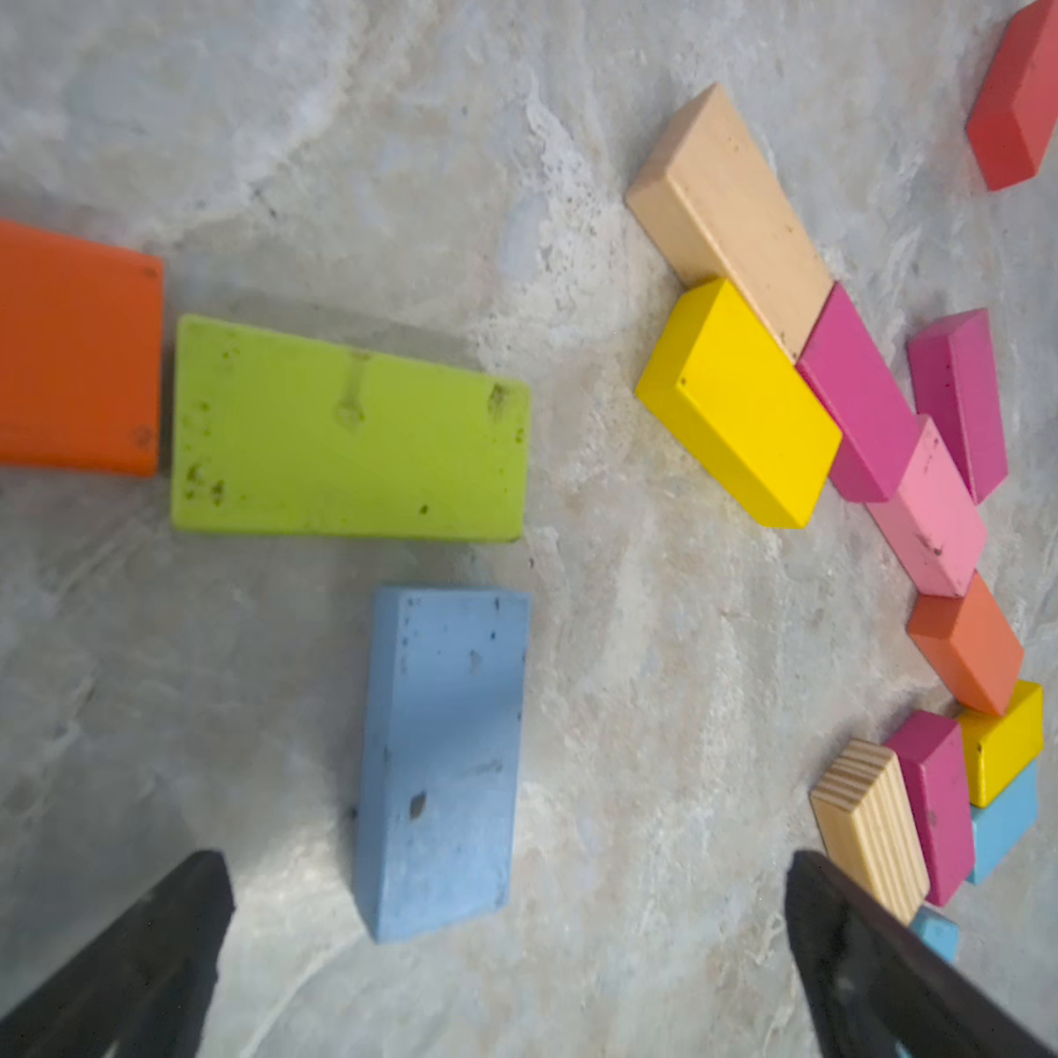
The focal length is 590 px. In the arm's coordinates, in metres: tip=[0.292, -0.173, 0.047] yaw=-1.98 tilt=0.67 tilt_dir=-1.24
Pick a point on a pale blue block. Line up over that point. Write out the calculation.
Pale blue block: at (445, 761)
Spot straight below the gripper: (461, 822)
Error right in the image ≈ -0.003 m
Error up in the image ≈ 0.012 m
Image right, in the arm's axes = (cos(yaw), sin(yaw)) = (cos(-1.98), sin(-1.98)) = (-0.398, -0.917)
Image up, in the arm's axes = (-sin(yaw), cos(yaw)) = (0.917, -0.398)
Move = error right × image right + error up × image up = -0.003 × (-0.398, -0.917) + 0.012 × (0.917, -0.398) = (0.012, -0.002) m
Goal = tip + move = (0.292, -0.173) + (0.012, -0.002) = (0.304, -0.175) m
Length of the move = √(0.012² + (-0.002)²) = 0.012 m
Lined up before the move (within 0.02 m)? 0.012 < 0.02, so yes
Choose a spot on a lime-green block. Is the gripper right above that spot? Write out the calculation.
Lime-green block: at (349, 431)
Spot straight below the gripper: (461, 822)
Error right in the image ≈ -0.020 m
Error up in the image ≈ 0.066 m
Image right, in the arm's axes = (cos(yaw), sin(yaw)) = (cos(-1.98), sin(-1.98)) = (-0.398, -0.917)
Image up, in the arm's axes = (-sin(yaw), cos(yaw)) = (0.917, -0.398)
Move = error right × image right + error up × image up = -0.020 × (-0.398, -0.917) + 0.066 × (0.917, -0.398) = (0.068, -0.008) m
Goal = tip + move = (0.292, -0.173) + (0.068, -0.008) = (0.360, -0.181) m
Length of the move = √(0.068² + (-0.008)²) = 0.068 m
Lined up (within 0.02 m)? 0.068 ≥ 0.02, so no
